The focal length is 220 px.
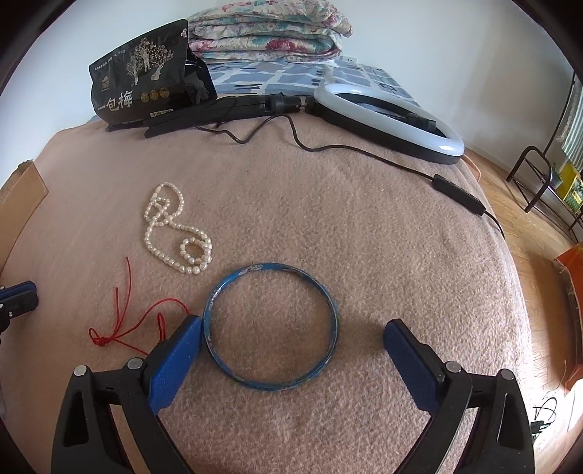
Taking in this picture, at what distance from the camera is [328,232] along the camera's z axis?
0.15 m

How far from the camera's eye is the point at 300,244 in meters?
0.14

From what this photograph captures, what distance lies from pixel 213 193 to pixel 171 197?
0.120 feet

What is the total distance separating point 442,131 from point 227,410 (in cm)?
44.1

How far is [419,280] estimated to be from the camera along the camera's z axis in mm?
129

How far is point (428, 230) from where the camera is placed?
157 millimetres

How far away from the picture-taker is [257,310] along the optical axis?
114 mm

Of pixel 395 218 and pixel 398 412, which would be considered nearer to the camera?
pixel 398 412

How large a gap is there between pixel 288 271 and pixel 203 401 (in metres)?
0.09

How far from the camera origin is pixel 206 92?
0.24 m

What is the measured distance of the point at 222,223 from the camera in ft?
0.48

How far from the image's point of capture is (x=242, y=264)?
0.13 meters

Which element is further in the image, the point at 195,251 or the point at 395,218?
the point at 395,218

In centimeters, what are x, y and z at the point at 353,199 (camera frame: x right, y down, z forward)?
(4.7, -4.2, 16.8)

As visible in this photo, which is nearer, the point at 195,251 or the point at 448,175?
the point at 195,251

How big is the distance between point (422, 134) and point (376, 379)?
0.835ft

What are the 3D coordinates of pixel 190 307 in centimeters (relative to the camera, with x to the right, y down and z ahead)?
(-5.6, 3.0, 11.1)
